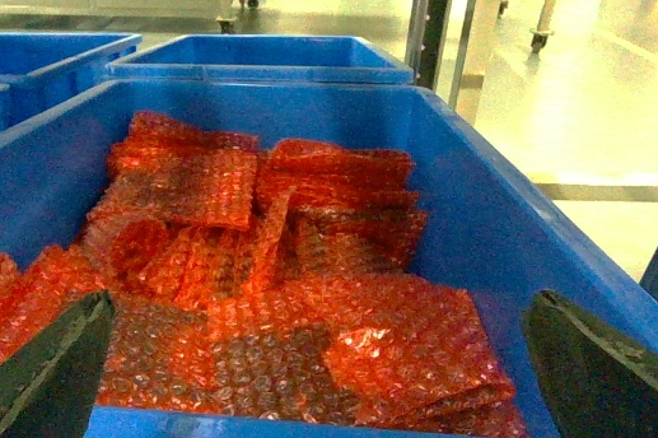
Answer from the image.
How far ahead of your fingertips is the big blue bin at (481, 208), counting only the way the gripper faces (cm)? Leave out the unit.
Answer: 19.6
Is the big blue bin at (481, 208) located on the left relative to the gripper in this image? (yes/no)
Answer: no
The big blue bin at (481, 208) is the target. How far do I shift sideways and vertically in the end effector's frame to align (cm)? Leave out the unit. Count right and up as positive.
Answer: 12.3, -9.9
